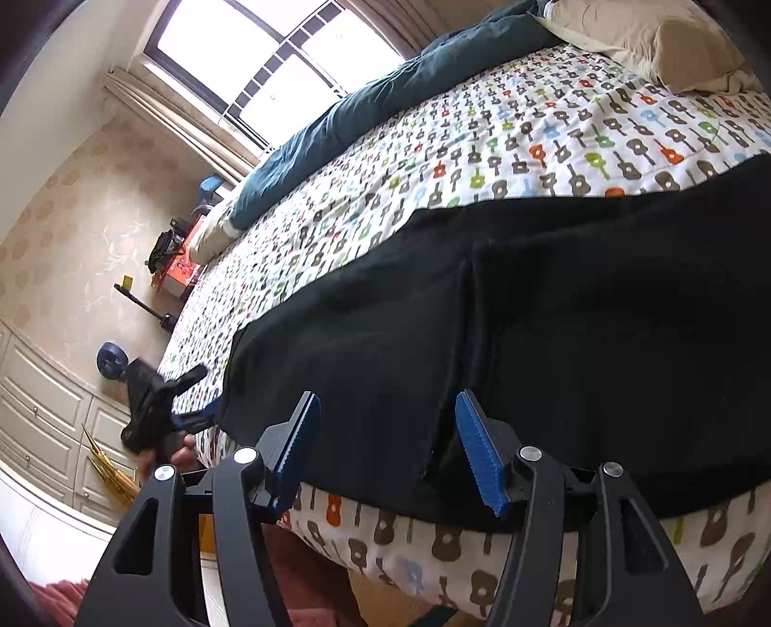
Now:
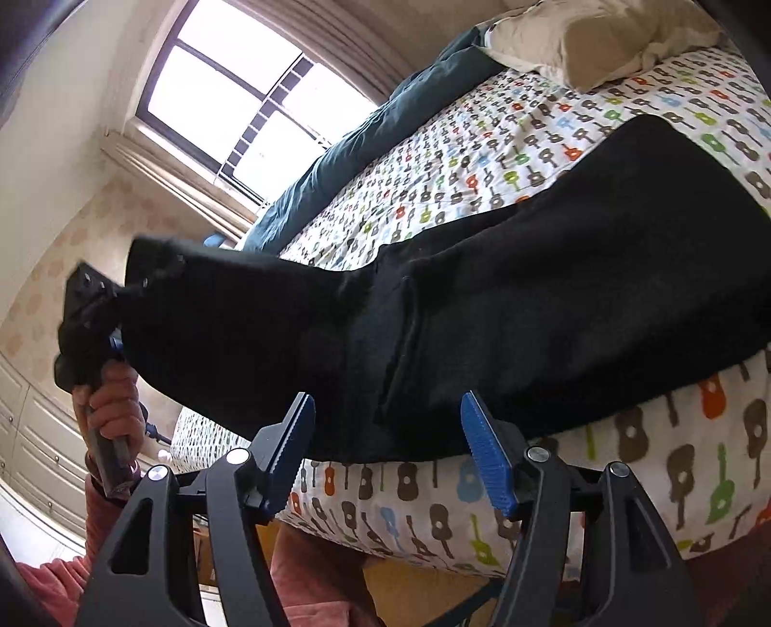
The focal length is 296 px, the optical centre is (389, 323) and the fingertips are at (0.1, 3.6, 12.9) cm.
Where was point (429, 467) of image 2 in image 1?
[480, 533]
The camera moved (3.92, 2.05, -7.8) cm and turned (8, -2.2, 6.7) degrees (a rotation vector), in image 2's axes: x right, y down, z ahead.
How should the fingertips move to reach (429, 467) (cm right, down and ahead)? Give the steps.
Match in image 1: (480, 533)
Lens distortion: too large to triangulate
Estimated depth ~ 18.4 cm
Right of the camera ~ 2.7 cm
Down from the camera ~ 9.8 cm
From the fingertips = (right, down, depth) - fingertips = (2.7, 9.8, 18.4) - (0.1, 3.6, 12.9) = (2.6, 6.2, 5.5) cm
Between the fingers? no
